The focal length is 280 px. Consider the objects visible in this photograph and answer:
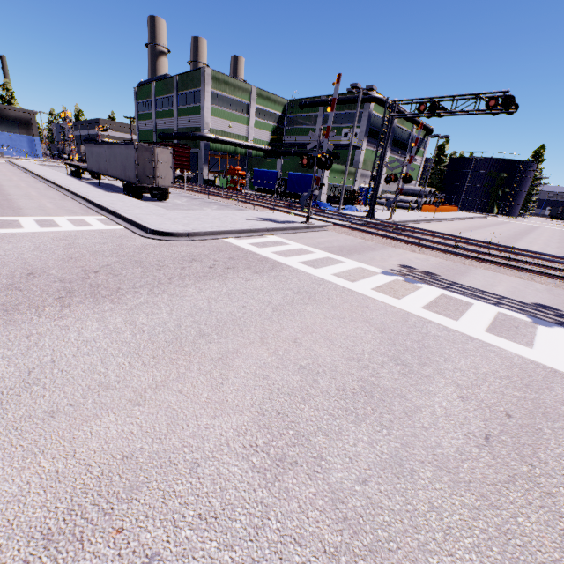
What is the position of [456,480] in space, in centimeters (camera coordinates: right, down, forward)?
(179, 203, 288)

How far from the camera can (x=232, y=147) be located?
43.9m

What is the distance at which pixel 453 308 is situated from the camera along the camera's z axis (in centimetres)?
735

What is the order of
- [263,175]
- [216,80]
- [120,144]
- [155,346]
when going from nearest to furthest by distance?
[155,346] < [120,144] < [263,175] < [216,80]

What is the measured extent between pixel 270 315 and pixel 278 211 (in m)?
16.3

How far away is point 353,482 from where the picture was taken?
2.74 metres

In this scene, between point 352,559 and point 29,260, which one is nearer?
point 352,559

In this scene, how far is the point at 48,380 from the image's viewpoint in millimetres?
3512

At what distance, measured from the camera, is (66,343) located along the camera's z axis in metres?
4.23

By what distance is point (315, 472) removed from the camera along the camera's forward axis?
2.79 m

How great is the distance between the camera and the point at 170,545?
2.12m

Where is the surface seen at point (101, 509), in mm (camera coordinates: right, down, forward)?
(-1464, 1851, 2291)

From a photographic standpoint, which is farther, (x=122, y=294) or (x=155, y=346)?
(x=122, y=294)

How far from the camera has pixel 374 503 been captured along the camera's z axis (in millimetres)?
2576

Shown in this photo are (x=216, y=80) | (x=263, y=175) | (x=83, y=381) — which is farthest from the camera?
(x=216, y=80)

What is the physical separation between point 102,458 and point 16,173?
3894 cm

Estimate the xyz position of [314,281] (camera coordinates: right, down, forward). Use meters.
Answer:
(0.92, -0.01, 8.11)

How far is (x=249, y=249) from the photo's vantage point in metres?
10.6

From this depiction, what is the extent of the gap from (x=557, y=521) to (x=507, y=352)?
3500 millimetres

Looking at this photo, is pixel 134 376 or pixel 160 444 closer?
pixel 160 444

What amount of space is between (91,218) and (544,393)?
1587 cm

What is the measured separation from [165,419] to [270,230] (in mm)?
11856

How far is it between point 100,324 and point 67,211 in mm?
11886
